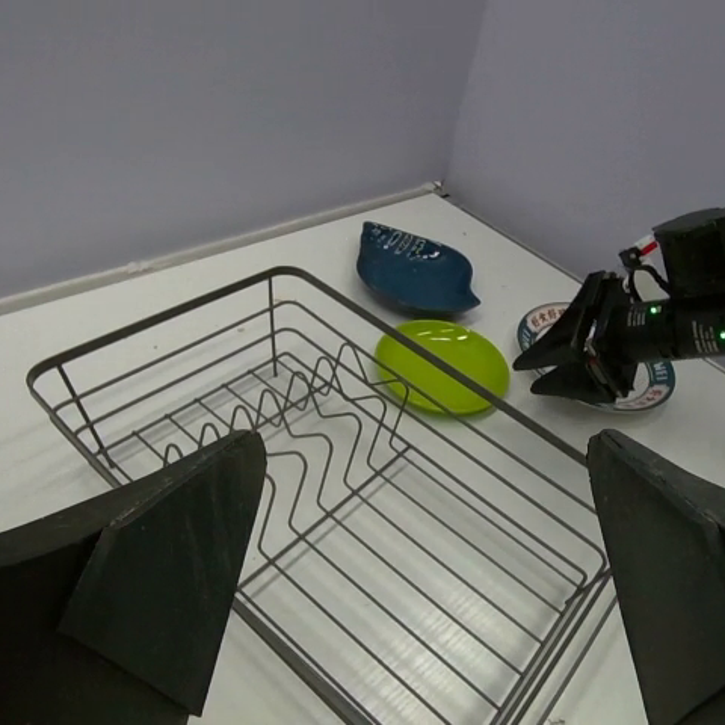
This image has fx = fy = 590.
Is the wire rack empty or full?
The wire rack is empty.
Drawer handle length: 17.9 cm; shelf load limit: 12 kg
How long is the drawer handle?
17.9 cm
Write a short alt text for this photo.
A robot's wrist view of a dish rack on a white surface, with several dishes and another gripper beyond it.
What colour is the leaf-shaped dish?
Dark blue
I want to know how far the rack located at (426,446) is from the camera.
57.5 centimeters
